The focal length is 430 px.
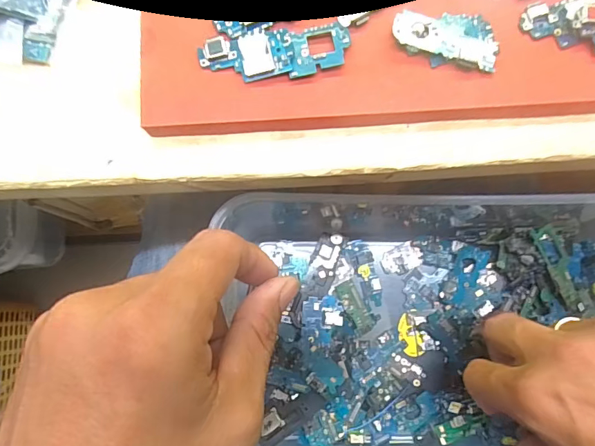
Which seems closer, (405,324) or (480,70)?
(480,70)

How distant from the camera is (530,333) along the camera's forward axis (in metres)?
0.212

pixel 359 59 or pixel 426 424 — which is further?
pixel 426 424

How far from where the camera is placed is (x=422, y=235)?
11.58 inches

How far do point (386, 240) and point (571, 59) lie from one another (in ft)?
0.496

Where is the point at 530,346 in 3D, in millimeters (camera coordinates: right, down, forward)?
(114, 60, 208)

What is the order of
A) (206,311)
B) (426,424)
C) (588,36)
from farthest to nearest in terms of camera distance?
1. (426,424)
2. (588,36)
3. (206,311)

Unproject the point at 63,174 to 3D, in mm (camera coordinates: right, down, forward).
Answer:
(-100, -21, 183)

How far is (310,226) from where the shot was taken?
0.297 metres

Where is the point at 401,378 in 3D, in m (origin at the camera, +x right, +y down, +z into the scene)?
(0.069, 0.103, 0.282)

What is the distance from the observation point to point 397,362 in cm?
28.3

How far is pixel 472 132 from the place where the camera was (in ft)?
0.607

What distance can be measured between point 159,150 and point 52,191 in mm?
49

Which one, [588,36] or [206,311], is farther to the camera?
[588,36]

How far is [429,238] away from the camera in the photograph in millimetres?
293

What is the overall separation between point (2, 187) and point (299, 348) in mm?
177

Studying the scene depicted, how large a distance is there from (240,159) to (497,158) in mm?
111

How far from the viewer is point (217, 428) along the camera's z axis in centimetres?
13.1

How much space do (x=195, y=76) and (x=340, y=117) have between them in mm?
64

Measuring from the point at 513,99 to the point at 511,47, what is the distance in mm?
23

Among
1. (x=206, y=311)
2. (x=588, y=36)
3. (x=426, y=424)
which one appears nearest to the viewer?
(x=206, y=311)

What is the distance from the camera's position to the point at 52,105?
0.623 feet

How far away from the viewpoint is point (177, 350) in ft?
0.378
